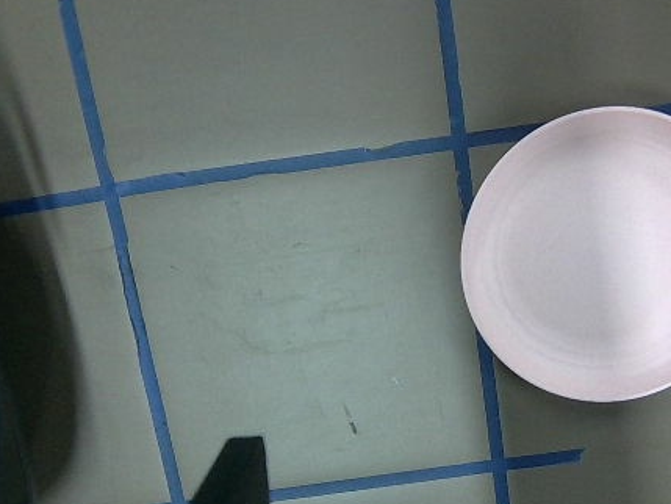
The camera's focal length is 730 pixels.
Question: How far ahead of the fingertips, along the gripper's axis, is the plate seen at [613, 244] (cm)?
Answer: 35.4 centimetres ahead.

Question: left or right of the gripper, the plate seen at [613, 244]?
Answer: That's right.

